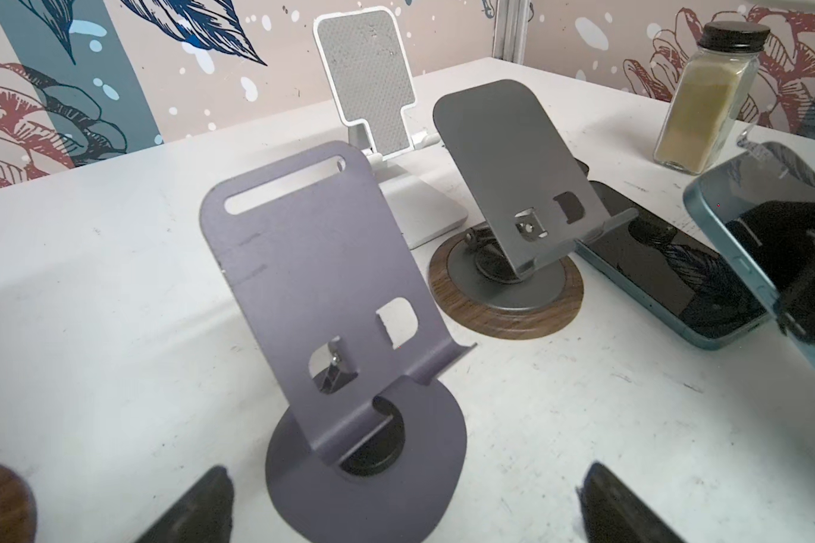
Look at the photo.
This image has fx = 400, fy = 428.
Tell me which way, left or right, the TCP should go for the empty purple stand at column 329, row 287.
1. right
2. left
2
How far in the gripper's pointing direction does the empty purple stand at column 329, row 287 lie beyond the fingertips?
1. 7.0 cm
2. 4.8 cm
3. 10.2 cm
2
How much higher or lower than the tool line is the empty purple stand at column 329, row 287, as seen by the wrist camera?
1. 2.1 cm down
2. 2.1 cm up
2
